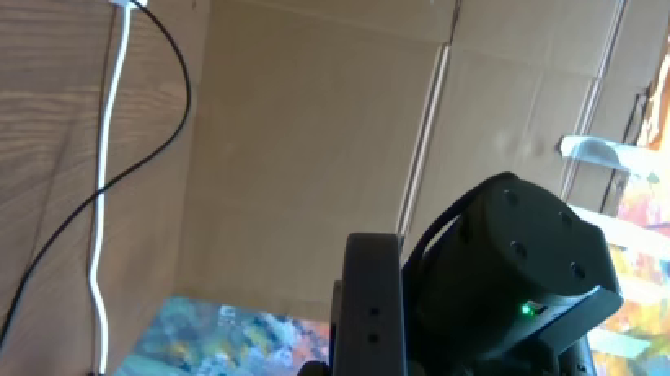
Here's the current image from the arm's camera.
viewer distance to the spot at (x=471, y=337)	0.218 m.
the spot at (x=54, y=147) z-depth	0.481 m.
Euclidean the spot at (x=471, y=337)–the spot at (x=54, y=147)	0.418 m.
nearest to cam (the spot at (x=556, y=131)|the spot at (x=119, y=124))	The spot at (x=119, y=124).
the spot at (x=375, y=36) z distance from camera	0.984 m.
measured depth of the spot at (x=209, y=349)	1.112 m.
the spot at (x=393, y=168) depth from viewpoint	1.036 m.
